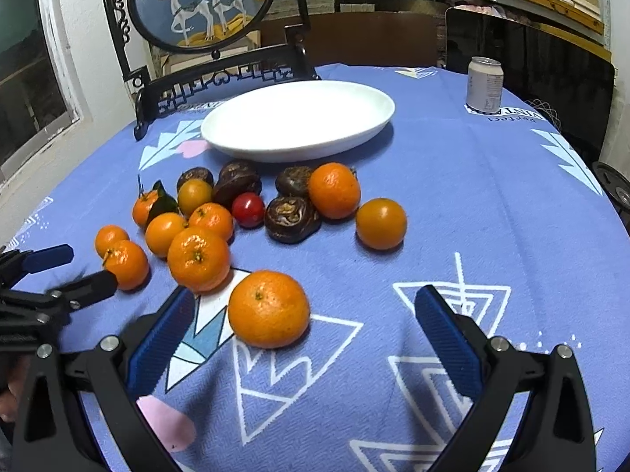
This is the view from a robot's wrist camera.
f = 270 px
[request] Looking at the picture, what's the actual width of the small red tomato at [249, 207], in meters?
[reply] Roughly 0.028 meters
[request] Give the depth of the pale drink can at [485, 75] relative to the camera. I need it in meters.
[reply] Roughly 0.314 meters
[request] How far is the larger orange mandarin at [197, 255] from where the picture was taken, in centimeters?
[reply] Roughly 16.5 centimeters
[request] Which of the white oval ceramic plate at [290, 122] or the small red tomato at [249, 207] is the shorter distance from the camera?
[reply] The small red tomato
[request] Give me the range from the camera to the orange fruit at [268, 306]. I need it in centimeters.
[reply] Roughly 13.0 centimeters
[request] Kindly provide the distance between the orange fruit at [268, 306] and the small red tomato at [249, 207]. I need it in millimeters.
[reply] Roughly 103 millimeters
